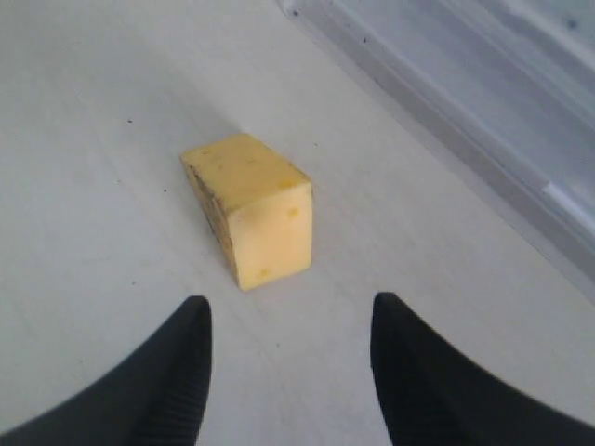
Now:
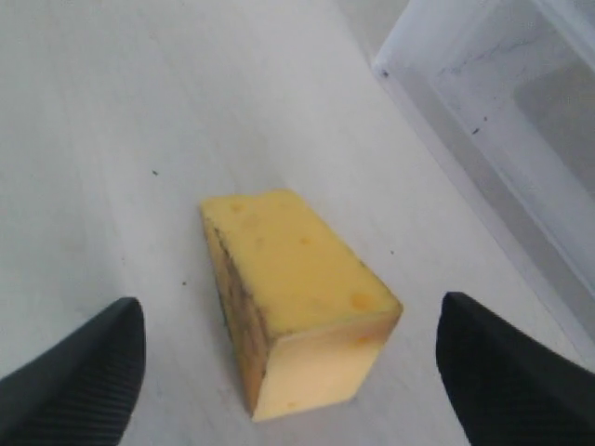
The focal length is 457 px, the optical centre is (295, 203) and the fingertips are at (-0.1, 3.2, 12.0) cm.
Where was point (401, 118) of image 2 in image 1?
[311, 45]
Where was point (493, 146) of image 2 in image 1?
[379, 48]
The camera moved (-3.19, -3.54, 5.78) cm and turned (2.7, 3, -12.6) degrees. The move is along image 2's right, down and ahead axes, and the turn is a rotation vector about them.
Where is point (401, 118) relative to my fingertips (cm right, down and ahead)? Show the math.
Match in image 1: (311, 45)
Lens distortion: small
Corrected for the turn = (311, 45) rotated by (-2.7, -3, 12.6) degrees = (318, 73)
Disparity in x = 318 - 401 = -83 px
Pixels from centre = 318 - 295 = 23 px
Depth = (focal length * move right - pixels from centre * move ahead) / disparity = (457 * (-3.19) - 23 * 5.78) / (-83) = (-1457.83 - 132.94) / (-83) = -1590.77 / (-83) = 19.2 cm
Right of the camera = (x - centre x) * depth / focal length = (401 - 295) * 19.2 / 457 = 4.5 cm
Down from the camera = (y - centre y) * depth / focal length = (118 - 203) * 19.2 / 457 = -3.6 cm
Offset = (right, down, depth) - fingertips = (4.5, -3.6, 19.2) - (-0.1, 3.2, 12.0) = (4.6, -6.8, 7.2) cm
Between the fingers? no
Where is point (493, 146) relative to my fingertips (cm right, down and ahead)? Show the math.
Match in image 1: (379, 48)
Lens distortion: small
Corrected for the turn = (379, 48) rotated by (-2.7, -3, 12.6) degrees = (382, 92)
Disparity in x = 382 - 493 = -111 px
Pixels from centre = 382 - 295 = 87 px
Depth = (focal length * move right - pixels from centre * move ahead) / disparity = (457 * (-3.19) - 87 * 5.78) / (-111) = (-1457.83 - 502.86) / (-111) = -1960.69 / (-111) = 17.7 cm
Right of the camera = (x - centre x) * depth / focal length = (493 - 295) * 17.7 / 457 = 7.7 cm
Down from the camera = (y - centre y) * depth / focal length = (146 - 203) * 17.7 / 457 = -2.2 cm
Offset = (right, down, depth) - fingertips = (7.7, -2.2, 17.7) - (-0.1, 3.2, 12.0) = (7.8, -5.4, 5.7) cm
Between the fingers? no
